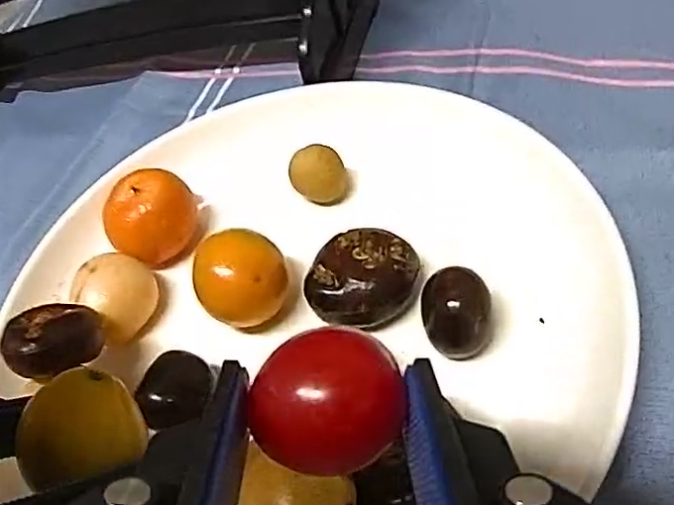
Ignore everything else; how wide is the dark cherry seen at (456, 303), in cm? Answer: 2.3 cm
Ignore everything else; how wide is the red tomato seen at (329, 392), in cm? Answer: 3.1 cm
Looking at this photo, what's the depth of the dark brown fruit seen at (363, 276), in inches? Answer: 8.6 in
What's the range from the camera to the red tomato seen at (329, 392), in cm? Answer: 10.9 cm
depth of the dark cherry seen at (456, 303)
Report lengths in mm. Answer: 199 mm
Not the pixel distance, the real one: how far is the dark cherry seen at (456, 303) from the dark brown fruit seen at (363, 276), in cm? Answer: 3.7 cm
